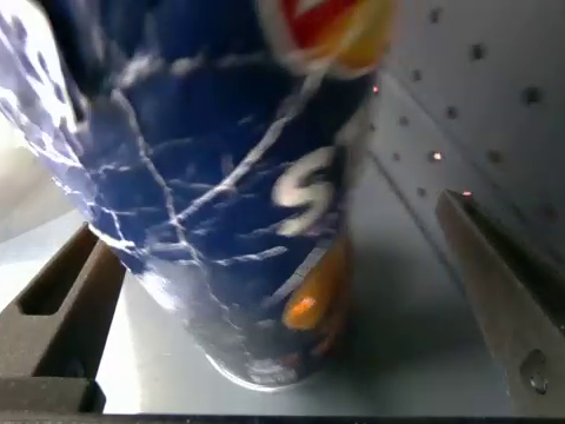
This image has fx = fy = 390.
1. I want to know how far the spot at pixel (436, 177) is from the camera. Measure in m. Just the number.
0.182
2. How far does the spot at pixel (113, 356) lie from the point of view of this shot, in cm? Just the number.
18.3
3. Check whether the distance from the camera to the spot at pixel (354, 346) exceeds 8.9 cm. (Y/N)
Y
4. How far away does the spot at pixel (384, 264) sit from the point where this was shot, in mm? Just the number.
201
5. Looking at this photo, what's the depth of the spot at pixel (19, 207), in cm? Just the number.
23.8
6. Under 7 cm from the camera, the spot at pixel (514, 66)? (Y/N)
N
